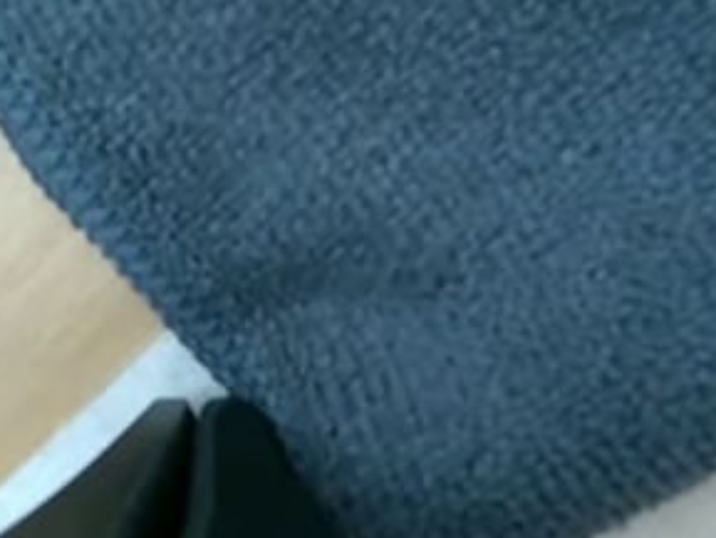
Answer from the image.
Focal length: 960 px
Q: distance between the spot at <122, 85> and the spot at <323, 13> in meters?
Approx. 0.025m.
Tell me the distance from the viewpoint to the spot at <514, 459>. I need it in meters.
Approx. 0.105m.
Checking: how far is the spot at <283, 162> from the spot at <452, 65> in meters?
Approx. 0.021m.
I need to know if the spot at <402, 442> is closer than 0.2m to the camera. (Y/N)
Y.
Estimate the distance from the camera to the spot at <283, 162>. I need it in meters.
Approx. 0.106m.
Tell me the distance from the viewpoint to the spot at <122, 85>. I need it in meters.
Approx. 0.108m.
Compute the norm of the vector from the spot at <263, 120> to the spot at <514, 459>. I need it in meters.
Approx. 0.045m.
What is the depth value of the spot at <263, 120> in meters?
Approx. 0.106m.
